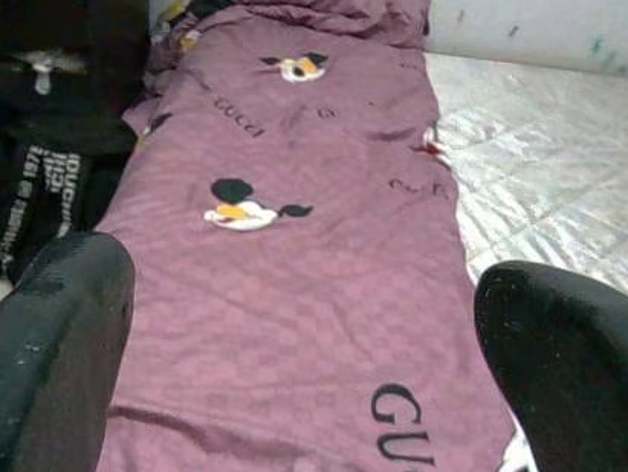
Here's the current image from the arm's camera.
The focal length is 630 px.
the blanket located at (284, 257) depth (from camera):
67.7 cm.
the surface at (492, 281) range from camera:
10.2 cm.
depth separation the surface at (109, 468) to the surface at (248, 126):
48.4 cm.
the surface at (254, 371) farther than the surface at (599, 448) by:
46.6 cm.
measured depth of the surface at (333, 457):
46.6 cm.
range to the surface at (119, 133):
109.2 cm.
